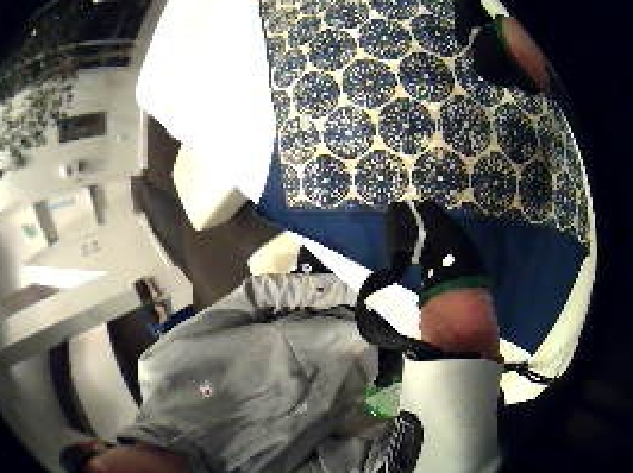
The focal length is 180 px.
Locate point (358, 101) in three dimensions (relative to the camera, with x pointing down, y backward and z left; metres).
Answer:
(-0.099, -0.117, -0.035)

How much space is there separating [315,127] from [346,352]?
423 mm

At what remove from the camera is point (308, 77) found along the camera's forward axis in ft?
0.40

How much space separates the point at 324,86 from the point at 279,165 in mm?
83

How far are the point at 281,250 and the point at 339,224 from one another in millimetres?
467

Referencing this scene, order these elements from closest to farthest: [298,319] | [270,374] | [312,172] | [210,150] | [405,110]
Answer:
[405,110] < [312,172] < [210,150] < [270,374] < [298,319]

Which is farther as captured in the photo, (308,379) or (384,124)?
(308,379)

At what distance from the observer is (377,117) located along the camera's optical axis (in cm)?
11.7

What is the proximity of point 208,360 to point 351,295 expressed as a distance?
0.34 metres

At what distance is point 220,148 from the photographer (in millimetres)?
214

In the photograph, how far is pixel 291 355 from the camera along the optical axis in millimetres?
330

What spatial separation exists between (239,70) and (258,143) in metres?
0.10

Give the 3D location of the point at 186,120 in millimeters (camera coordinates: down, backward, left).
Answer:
(-204, -228, 212)

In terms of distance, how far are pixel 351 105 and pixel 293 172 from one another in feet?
0.24

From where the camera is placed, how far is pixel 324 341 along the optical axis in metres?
0.36

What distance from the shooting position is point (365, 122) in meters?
0.12

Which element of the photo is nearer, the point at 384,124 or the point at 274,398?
the point at 384,124

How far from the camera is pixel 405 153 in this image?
118 mm

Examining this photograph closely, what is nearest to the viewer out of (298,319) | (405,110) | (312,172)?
(405,110)

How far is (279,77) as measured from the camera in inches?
5.22

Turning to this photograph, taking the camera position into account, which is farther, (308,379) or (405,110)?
(308,379)

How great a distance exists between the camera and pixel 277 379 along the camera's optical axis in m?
0.30

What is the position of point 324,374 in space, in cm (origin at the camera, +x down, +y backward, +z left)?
(28.9, -33.2, -2.8)
